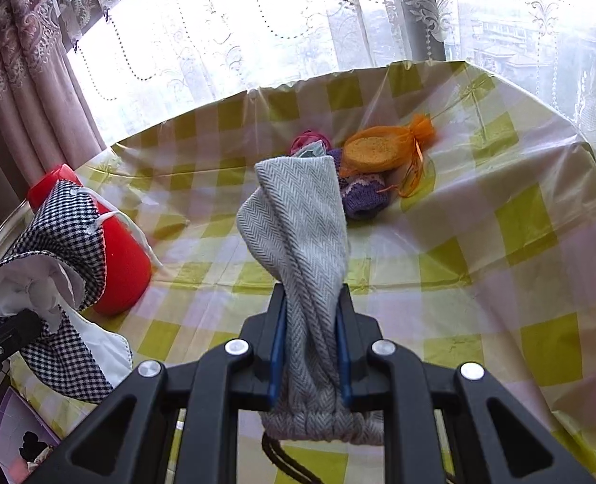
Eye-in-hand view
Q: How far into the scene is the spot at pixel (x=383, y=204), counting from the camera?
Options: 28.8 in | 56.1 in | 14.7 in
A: 14.7 in
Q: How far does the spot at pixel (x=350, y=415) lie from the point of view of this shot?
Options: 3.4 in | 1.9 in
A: 3.4 in
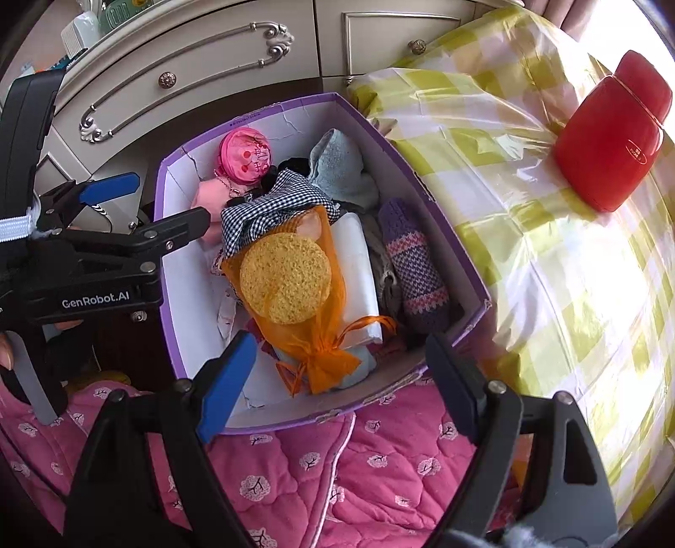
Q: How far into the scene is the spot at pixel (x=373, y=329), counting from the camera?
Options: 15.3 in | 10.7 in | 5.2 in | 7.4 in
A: 7.4 in
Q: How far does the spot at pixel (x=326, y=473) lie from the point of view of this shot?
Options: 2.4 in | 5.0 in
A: 5.0 in
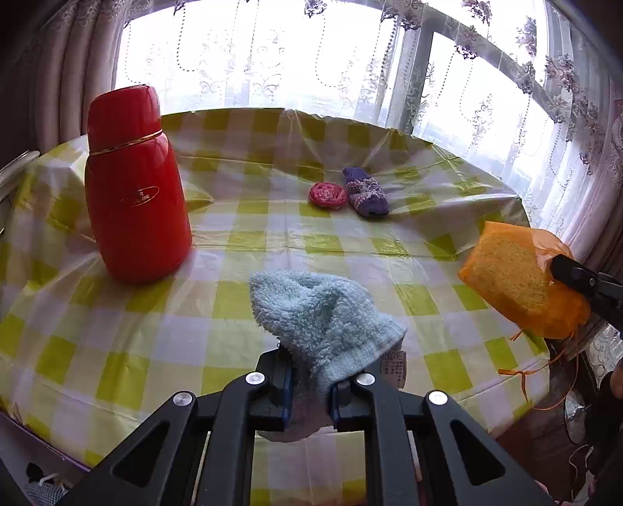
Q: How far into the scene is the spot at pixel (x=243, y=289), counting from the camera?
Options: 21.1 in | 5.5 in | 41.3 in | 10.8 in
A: 10.8 in
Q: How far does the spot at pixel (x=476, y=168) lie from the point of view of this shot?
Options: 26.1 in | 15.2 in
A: 15.2 in
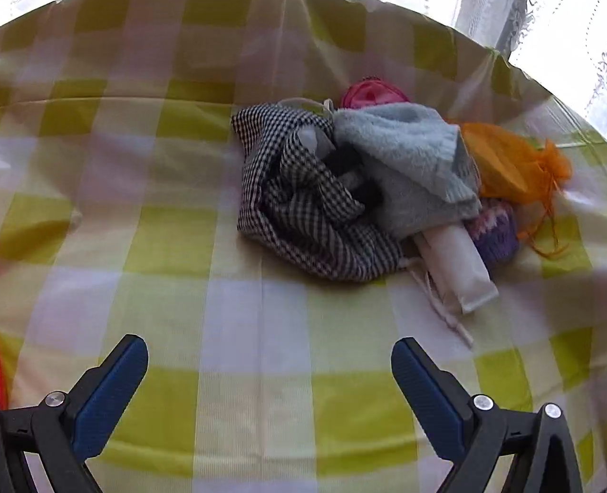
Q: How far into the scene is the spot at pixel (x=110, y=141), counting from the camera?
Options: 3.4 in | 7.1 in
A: 7.1 in
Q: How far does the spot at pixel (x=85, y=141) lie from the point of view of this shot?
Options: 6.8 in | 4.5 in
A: 6.8 in
